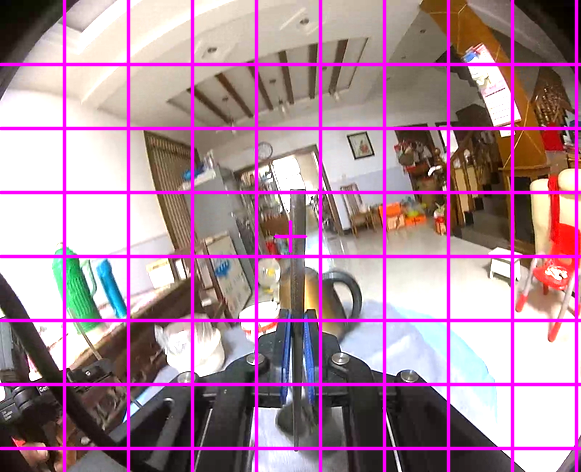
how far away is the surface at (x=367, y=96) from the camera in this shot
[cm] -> Approximately 361 cm
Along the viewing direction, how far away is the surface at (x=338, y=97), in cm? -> Approximately 256 cm
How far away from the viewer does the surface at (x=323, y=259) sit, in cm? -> Approximately 344 cm
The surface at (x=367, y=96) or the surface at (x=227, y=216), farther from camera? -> The surface at (x=367, y=96)
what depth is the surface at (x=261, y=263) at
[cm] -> Approximately 272 cm
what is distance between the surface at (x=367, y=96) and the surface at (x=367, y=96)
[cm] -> Approximately 17 cm
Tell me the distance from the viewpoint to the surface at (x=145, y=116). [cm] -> Approximately 186 cm
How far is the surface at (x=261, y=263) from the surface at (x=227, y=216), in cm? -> Approximately 80 cm
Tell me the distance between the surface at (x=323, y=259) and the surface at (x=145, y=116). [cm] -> Approximately 328 cm
